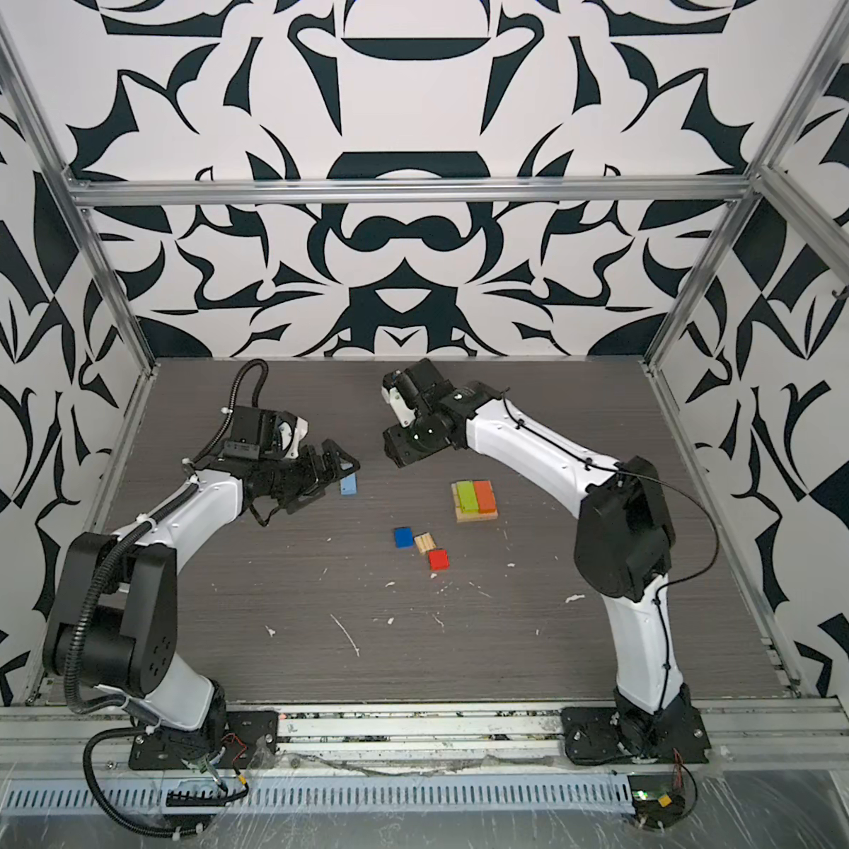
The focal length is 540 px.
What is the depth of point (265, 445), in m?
0.755
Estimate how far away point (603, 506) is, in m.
0.523
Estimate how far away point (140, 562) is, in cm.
46.3
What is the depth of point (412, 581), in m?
0.906
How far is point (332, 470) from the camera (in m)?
0.797
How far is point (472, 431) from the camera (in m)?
0.664
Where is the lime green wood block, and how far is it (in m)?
(465, 489), 0.992 m
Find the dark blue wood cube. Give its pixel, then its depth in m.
(404, 538), 0.943 m
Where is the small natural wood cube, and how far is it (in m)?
(425, 542), 0.935 m
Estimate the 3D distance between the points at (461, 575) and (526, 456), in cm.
38.1
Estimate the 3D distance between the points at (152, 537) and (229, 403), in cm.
26.8
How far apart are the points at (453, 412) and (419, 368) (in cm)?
10.4
